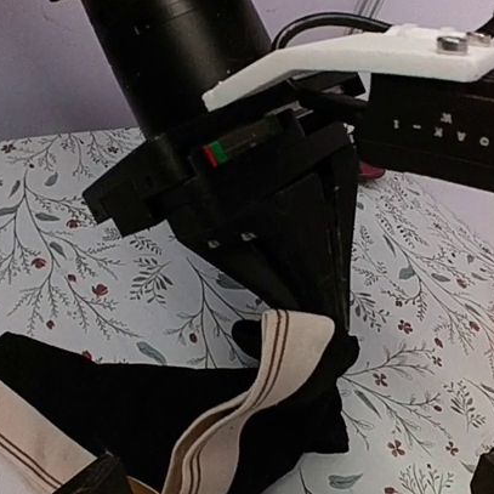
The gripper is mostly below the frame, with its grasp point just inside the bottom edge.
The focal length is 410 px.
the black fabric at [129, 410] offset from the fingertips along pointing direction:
10.2 centimeters
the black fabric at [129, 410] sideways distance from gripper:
left by 10.0 centimeters
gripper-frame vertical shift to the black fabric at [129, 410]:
down by 8.3 centimeters
